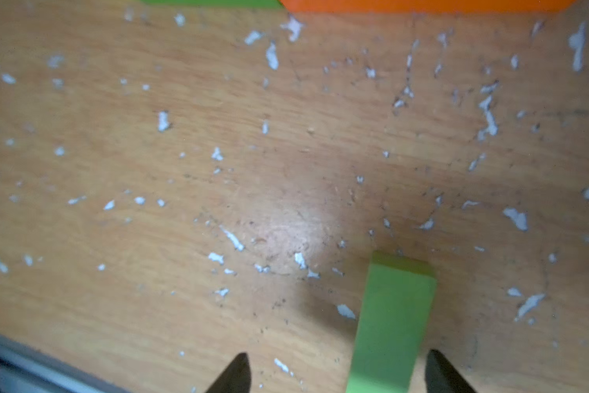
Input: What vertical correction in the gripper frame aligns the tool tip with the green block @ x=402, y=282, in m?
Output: up by 0.025
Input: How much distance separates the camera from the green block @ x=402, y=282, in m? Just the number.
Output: 0.096
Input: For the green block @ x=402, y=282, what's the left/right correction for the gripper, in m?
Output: right by 0.025
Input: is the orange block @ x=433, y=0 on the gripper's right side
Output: Yes
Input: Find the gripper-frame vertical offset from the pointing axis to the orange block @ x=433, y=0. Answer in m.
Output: up by 0.107
